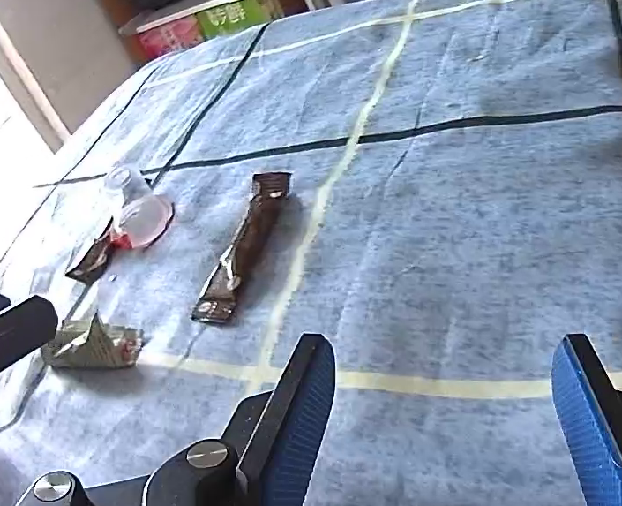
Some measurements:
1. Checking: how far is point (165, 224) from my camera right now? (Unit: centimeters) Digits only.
34.8
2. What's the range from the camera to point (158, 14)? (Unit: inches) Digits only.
54.1
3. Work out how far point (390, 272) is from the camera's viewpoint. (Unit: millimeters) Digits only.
231
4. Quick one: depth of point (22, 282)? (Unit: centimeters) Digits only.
39.7
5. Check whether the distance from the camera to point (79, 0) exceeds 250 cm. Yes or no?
No.
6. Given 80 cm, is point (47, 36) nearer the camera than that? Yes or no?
No.
